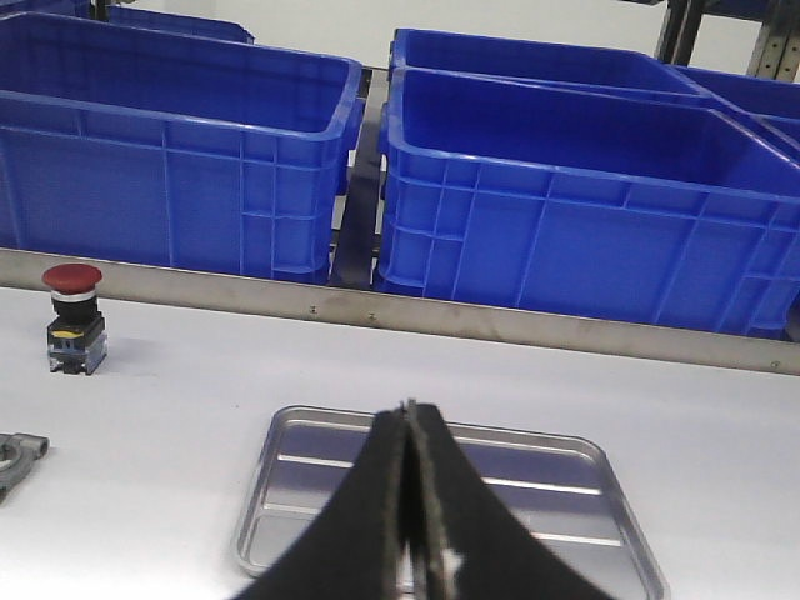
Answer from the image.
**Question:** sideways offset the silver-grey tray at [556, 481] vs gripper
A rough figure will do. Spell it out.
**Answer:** Right four inches.

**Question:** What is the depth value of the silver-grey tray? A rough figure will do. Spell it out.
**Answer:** Seventeen inches.

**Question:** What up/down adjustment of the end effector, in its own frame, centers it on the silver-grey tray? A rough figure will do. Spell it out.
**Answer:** Down eight inches.

